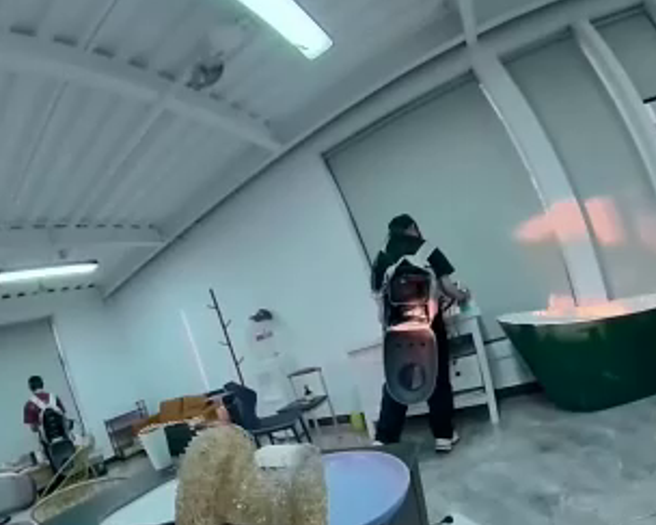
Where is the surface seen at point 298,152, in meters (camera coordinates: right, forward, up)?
(-0.255, 3.488, 1.124)

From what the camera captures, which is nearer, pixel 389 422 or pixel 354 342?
pixel 389 422

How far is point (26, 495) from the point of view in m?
0.097

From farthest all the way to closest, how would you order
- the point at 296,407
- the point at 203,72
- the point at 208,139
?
the point at 208,139
the point at 296,407
the point at 203,72

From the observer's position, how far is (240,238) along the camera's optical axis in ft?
11.973

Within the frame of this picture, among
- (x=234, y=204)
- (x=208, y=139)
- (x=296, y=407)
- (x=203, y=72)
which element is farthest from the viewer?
(x=234, y=204)

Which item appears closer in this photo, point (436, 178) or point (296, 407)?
point (296, 407)

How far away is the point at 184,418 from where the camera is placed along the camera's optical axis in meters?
3.412

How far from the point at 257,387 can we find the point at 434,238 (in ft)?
7.041

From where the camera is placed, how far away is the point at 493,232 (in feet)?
9.283

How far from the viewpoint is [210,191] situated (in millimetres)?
3591

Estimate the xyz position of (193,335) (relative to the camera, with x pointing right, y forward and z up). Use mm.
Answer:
(-1670, 3813, -882)

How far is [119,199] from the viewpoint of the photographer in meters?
2.910

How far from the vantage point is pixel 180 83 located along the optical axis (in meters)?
1.982

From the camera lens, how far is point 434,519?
4.136 feet

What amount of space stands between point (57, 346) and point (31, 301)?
771 millimetres

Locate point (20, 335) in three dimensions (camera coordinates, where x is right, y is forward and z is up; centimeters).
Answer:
(-401.4, 298.5, -72.3)

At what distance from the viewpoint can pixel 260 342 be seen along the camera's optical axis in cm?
321.9

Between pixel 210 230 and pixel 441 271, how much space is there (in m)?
2.680

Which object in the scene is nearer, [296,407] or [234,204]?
[296,407]

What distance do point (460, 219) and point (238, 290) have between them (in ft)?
7.494

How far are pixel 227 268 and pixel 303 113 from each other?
1.795 m

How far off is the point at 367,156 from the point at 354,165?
143mm
